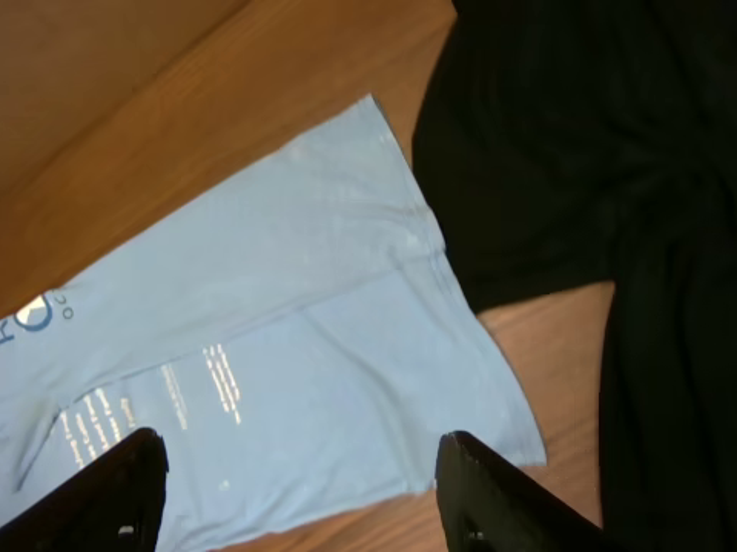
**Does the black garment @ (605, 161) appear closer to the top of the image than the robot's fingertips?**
Yes.

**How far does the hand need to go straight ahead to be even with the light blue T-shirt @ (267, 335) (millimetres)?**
354 millimeters ahead.

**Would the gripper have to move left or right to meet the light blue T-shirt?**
I'm going with left.

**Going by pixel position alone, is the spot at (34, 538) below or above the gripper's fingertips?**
In the photo, the spot at (34, 538) is below the gripper's fingertips.

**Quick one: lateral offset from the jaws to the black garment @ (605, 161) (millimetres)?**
Close to 241 millimeters to the right.

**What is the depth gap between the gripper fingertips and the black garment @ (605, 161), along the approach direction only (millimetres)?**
Roughly 325 millimeters ahead of the tips.

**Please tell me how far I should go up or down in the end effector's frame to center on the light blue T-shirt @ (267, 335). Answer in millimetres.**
The gripper should go 190 millimeters down.

